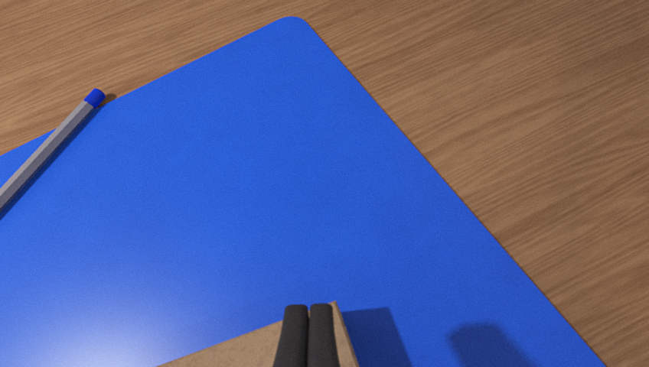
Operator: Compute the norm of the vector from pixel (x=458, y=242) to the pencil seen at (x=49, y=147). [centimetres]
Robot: 22.9 cm
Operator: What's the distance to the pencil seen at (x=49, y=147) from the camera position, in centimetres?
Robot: 22.7 cm
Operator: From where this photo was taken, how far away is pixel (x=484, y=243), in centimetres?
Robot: 17.9 cm
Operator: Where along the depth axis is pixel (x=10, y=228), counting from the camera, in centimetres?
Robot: 21.2 cm
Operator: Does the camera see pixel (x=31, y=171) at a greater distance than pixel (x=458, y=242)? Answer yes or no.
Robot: Yes
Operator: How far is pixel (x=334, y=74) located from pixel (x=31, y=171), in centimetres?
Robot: 18.0 cm
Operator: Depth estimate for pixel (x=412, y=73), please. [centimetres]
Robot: 23.2 cm
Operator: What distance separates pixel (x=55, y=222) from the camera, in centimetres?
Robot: 21.0 cm
